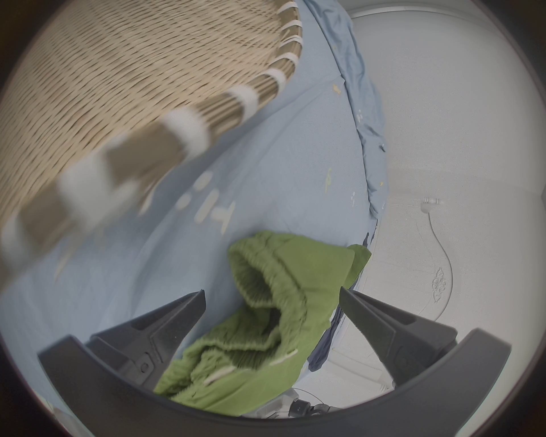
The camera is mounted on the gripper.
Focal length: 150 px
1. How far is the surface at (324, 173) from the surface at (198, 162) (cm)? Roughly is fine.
Roughly 21 centimetres
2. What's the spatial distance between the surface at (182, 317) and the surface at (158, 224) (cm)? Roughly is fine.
Roughly 6 centimetres
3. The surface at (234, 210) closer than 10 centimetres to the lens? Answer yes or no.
No
